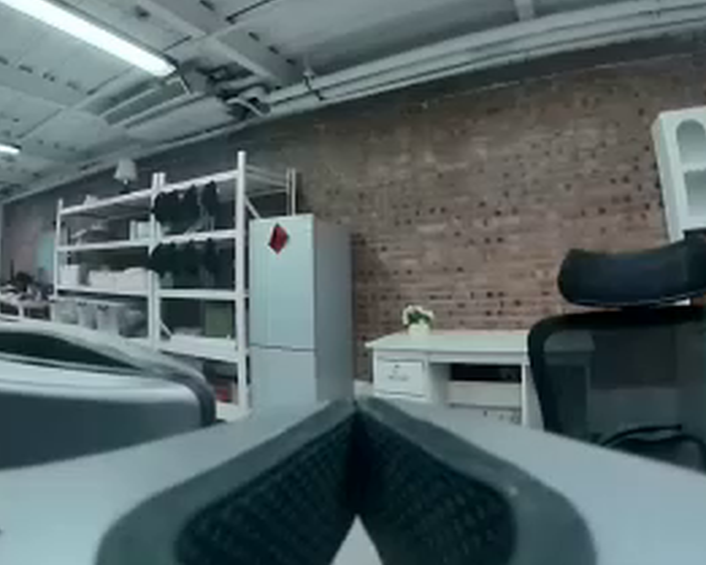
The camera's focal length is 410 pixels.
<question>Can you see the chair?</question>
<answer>yes</answer>
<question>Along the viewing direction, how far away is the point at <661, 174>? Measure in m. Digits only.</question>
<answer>1.94</answer>
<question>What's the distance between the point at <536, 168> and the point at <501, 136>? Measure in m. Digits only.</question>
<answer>0.32</answer>
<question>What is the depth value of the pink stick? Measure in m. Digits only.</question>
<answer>can't see any pink stick</answer>
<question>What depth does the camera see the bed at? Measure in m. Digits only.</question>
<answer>not visible</answer>
